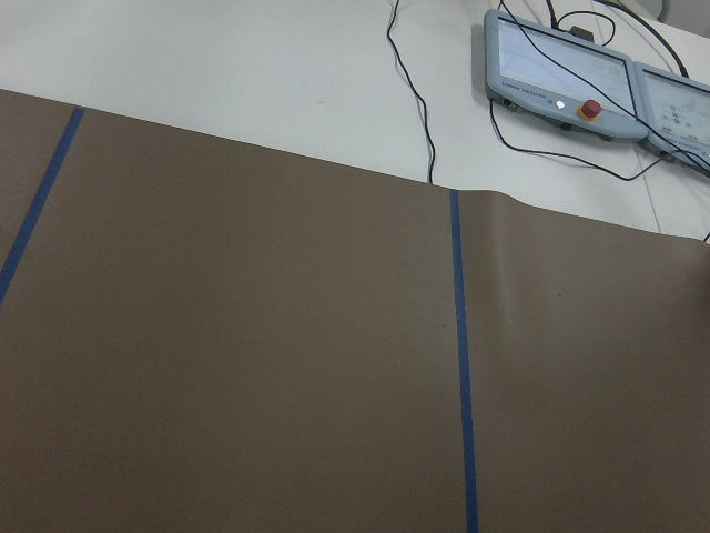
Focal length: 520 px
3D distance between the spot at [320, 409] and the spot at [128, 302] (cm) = 18.4
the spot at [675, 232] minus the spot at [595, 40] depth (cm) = -20.3
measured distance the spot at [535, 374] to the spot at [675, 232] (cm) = 48.9
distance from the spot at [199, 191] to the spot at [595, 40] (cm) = 90.3
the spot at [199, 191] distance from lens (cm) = 50.1
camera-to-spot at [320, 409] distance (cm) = 43.3
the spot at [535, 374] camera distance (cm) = 50.5
